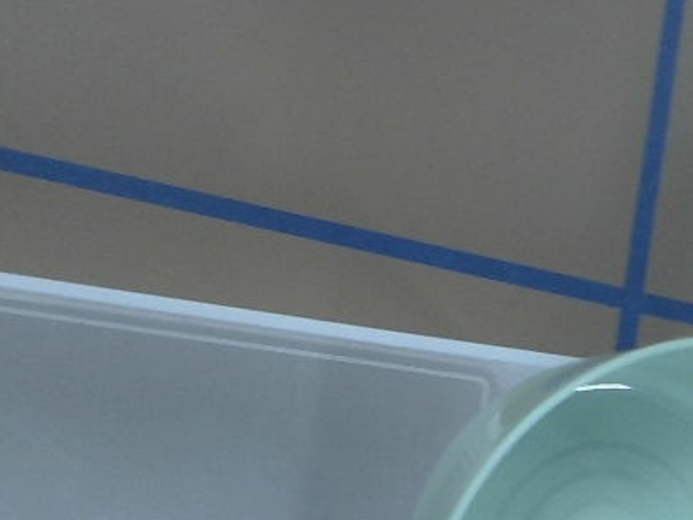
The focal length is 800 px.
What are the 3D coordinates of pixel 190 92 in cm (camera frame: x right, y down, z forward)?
(-7.3, -7.8, 37.3)

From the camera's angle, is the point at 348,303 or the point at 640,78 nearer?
the point at 348,303

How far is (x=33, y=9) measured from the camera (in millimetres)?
367

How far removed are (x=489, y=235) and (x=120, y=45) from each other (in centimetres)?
19.6

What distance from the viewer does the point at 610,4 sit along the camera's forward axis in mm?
407

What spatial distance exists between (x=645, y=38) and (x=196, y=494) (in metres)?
0.31

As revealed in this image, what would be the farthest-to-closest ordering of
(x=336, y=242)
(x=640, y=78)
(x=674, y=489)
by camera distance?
1. (x=640, y=78)
2. (x=336, y=242)
3. (x=674, y=489)

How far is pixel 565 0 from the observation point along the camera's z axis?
404 millimetres

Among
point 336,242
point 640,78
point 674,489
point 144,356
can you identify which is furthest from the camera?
point 640,78

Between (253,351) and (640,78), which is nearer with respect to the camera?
(253,351)

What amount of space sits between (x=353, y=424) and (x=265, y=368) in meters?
0.05

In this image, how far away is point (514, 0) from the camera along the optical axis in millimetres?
400

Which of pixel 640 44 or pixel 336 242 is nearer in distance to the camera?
pixel 336 242

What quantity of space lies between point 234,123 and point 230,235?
0.174ft

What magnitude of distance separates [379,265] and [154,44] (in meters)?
0.15

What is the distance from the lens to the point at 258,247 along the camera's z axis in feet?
1.21

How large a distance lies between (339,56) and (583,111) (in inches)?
4.95

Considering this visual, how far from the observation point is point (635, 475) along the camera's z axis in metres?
0.23

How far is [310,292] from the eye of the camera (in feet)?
1.21

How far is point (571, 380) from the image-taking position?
18.3 cm

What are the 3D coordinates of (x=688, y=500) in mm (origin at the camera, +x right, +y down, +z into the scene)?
(94, 66, 224)

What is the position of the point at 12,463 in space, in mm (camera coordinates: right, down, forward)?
(-139, 85, 340)

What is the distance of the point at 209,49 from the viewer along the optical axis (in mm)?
376
